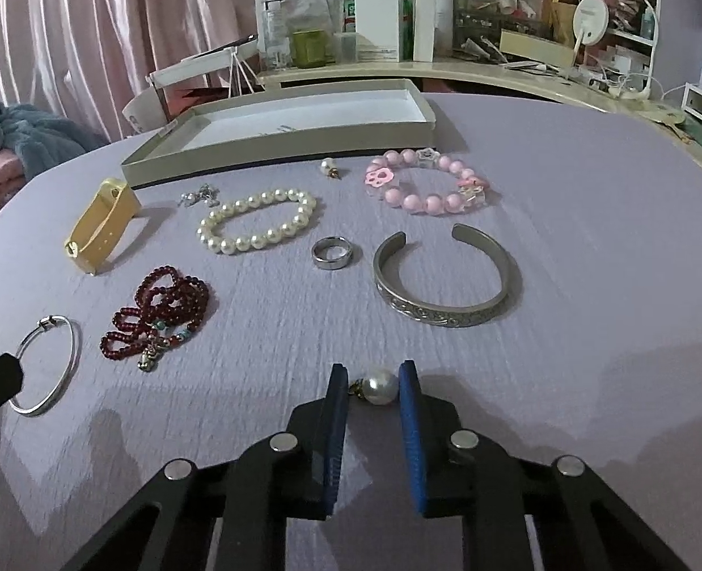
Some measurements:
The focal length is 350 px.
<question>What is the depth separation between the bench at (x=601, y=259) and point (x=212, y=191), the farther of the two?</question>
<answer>The extra depth of point (x=212, y=191) over the bench at (x=601, y=259) is 0.09 meters.</answer>
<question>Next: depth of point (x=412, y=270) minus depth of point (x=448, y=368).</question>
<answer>Compared with point (x=448, y=368), point (x=412, y=270) is farther from the lens by 0.04 meters.</answer>
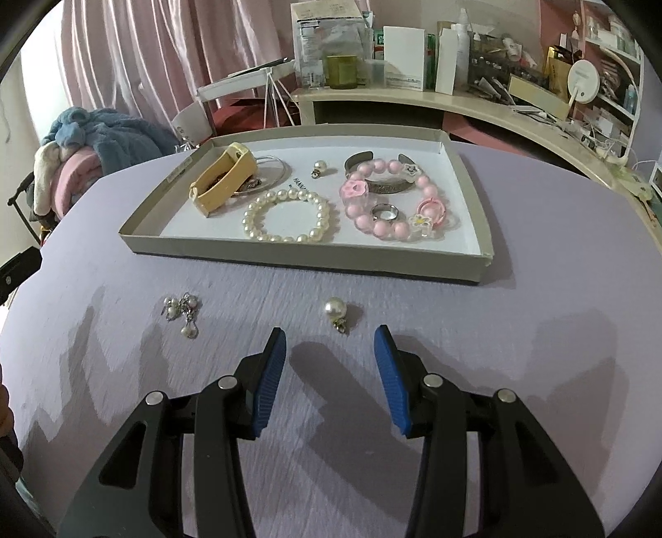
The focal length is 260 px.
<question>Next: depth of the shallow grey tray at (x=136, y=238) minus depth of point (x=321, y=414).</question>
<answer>Compared with point (x=321, y=414), the shallow grey tray at (x=136, y=238) is farther from the lens by 0.06 meters.</answer>
